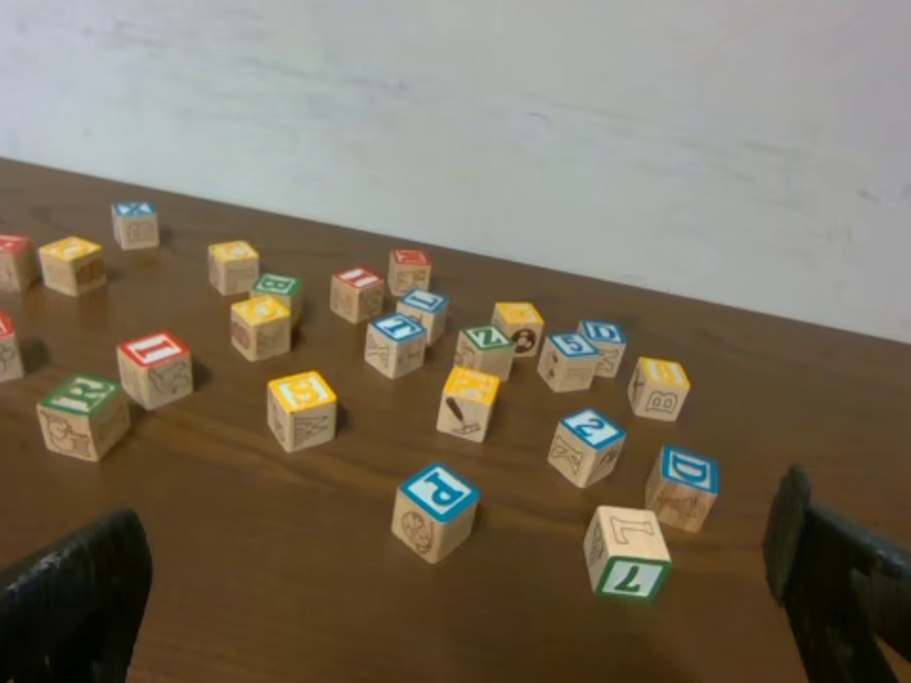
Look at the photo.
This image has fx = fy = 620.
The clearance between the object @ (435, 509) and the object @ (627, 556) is 56mm.
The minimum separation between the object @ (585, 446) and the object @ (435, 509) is 81mm.
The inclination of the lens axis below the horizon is 31 degrees.
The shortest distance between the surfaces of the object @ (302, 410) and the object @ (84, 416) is 71mm.
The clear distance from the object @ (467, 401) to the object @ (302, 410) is 63mm.
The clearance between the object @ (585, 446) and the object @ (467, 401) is 38mm.
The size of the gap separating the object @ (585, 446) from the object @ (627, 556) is 47mm.
